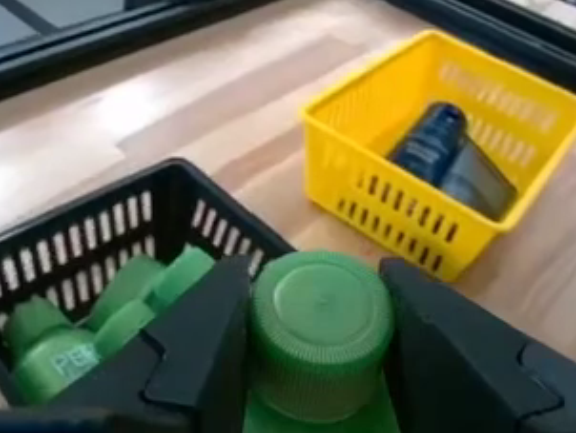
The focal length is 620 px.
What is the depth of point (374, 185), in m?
0.298
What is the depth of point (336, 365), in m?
0.086
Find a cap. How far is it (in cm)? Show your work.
Location: (321, 304)
Edge pixels: (322, 252), (322, 420)
Span in pixels = 420 - 252 = 168 px
Real span ≈ 2.5 cm
Depth = focal length × real span / span in pixels = 620 × 2.5 / 168 = 9.2 cm
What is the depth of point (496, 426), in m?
0.062
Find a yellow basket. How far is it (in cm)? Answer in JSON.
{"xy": [529, 119], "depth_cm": 37.8}
